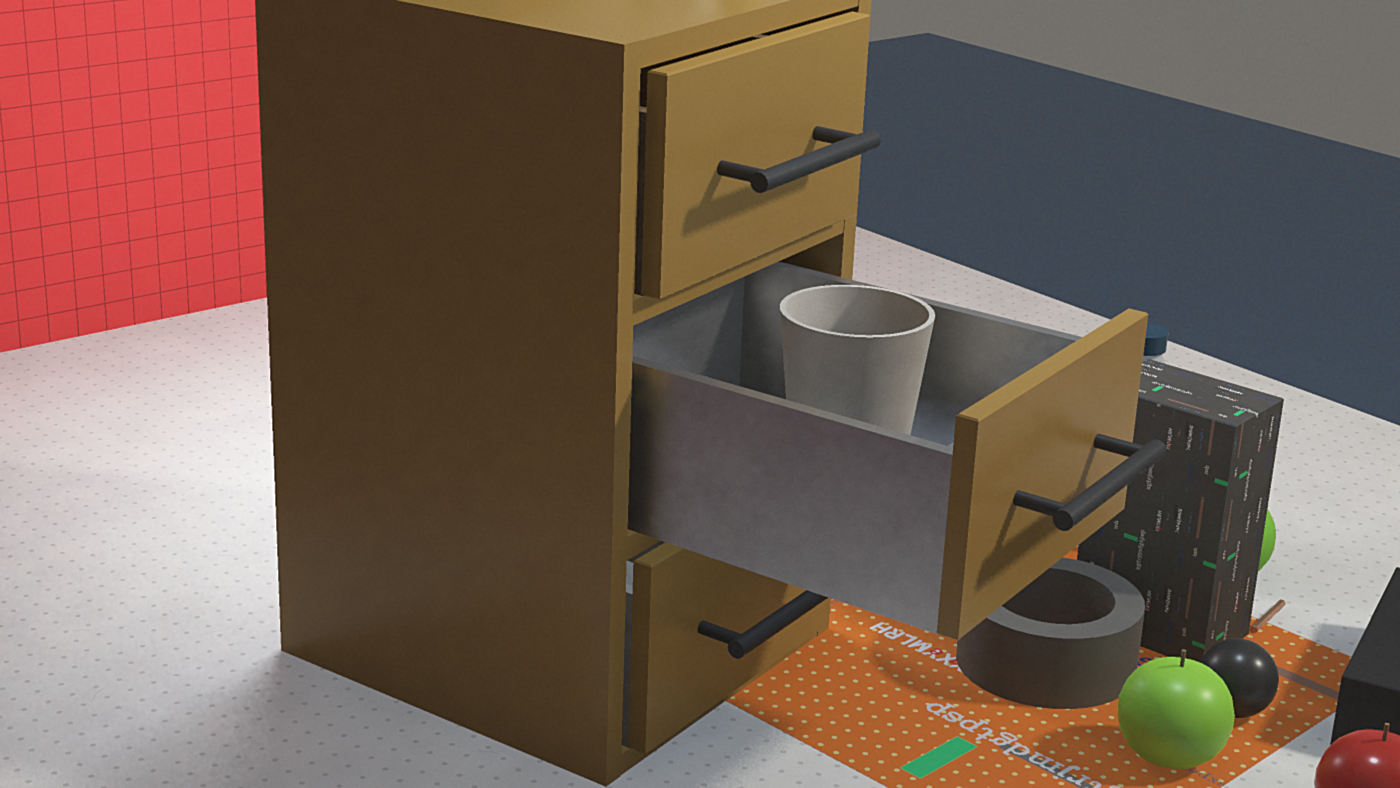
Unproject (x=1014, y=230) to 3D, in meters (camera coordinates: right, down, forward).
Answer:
(0.790, -0.411, 5.370)

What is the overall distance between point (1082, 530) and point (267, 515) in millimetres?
613

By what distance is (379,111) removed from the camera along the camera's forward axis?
113.6cm

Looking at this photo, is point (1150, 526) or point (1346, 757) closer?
point (1346, 757)

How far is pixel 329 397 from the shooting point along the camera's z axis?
4.014 ft

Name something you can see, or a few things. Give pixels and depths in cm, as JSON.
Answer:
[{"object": "ball", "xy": [1244, 674], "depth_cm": 125.6}, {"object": "box", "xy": [1194, 509], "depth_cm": 130.8}]

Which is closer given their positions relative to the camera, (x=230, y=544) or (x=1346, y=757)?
(x=1346, y=757)

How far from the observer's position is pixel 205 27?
1.789 metres

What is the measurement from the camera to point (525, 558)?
117.0 cm

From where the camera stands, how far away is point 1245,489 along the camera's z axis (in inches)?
51.66

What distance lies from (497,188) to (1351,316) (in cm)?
407.3

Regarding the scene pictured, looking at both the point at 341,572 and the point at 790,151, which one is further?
the point at 341,572

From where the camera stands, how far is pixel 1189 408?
1.298 m

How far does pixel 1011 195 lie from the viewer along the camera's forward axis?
566.0 cm

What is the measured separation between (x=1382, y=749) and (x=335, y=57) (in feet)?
2.200

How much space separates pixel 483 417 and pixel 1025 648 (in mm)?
361

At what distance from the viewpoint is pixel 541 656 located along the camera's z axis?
3.889 feet

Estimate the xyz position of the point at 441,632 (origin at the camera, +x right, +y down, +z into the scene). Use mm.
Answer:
(-148, 137, 1227)
